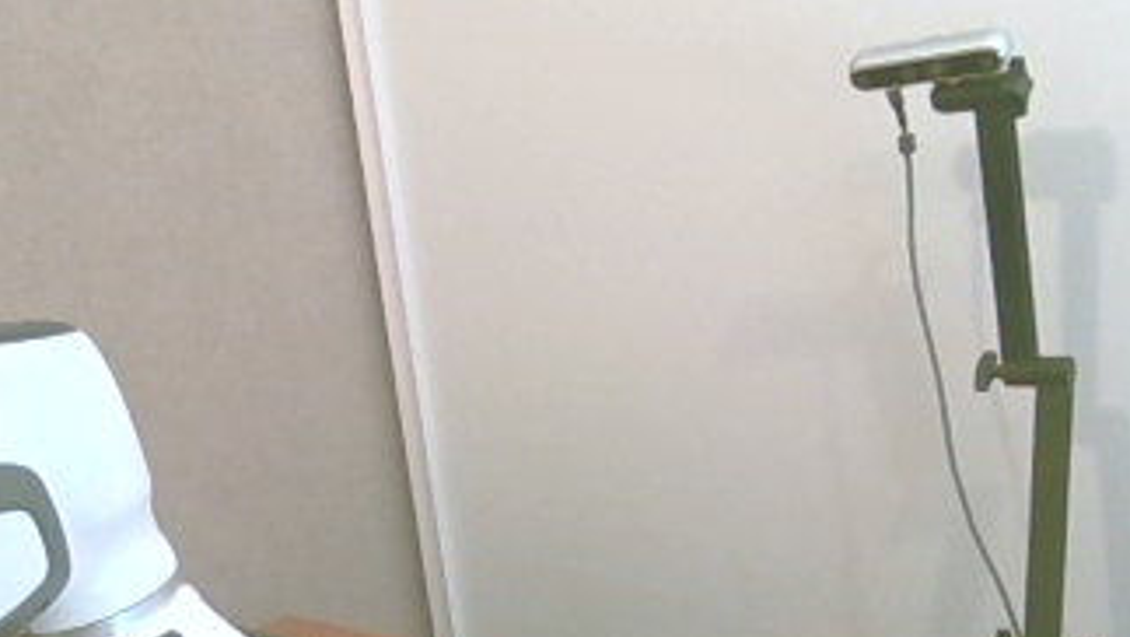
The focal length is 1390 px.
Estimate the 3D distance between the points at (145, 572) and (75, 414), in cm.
8.0
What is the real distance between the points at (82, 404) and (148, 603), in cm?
9.6
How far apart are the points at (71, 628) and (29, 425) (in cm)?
9.4
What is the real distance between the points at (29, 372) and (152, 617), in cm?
12.4
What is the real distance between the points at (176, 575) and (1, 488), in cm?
10.9
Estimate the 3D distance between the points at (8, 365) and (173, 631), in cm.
13.8
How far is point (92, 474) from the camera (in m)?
0.600
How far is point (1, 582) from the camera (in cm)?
55.6
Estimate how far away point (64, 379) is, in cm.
59.1
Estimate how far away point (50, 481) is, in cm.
58.4
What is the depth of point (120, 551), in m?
0.618
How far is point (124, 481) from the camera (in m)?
0.614
